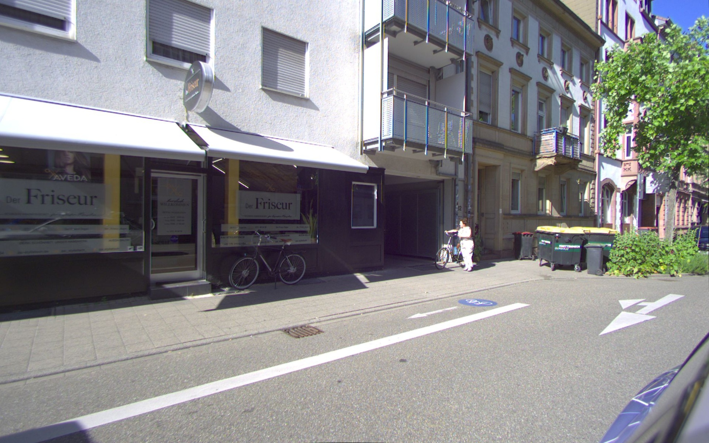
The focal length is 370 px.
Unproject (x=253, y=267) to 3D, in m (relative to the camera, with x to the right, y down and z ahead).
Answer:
(-2.06, 1.02, 7.81)

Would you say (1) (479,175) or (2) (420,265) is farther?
(1) (479,175)

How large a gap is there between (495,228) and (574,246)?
3131 mm

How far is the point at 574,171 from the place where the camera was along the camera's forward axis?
18.1 meters

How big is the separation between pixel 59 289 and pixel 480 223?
515 inches

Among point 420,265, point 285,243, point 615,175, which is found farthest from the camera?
point 615,175

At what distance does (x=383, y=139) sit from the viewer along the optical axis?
8958mm

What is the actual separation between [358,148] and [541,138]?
9.76 meters

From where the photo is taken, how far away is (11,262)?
5.56 m

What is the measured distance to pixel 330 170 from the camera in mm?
9131

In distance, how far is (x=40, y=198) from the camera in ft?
19.1

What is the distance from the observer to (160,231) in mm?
7228

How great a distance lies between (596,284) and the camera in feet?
30.0

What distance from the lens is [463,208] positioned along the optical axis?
1268 cm

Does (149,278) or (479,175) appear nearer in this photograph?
(149,278)

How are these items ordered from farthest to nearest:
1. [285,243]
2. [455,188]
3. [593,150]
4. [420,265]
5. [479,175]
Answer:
[593,150]
[479,175]
[455,188]
[420,265]
[285,243]

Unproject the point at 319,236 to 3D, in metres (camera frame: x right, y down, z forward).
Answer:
(-0.75, 0.46, 9.05)

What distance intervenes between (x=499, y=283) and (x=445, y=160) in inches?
177

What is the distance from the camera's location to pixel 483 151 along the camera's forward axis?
1315 centimetres

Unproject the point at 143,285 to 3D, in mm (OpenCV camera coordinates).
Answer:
(-3761, 1198, 6671)

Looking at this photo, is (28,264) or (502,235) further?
(502,235)

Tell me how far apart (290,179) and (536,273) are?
7.60 meters

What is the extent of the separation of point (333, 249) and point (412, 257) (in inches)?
192
